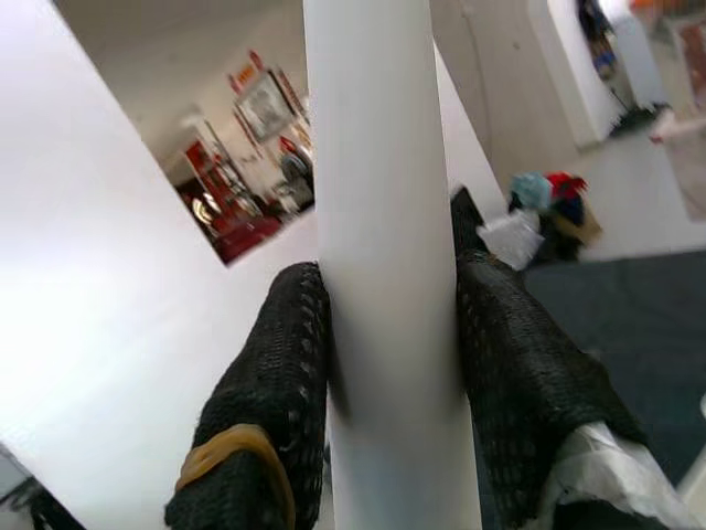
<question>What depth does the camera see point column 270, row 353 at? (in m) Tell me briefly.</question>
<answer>It's about 0.066 meters away.</answer>
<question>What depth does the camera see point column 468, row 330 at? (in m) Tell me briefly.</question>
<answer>It's about 0.083 meters away.</answer>
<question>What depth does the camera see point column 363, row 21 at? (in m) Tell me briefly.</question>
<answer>It's about 0.081 meters away.</answer>
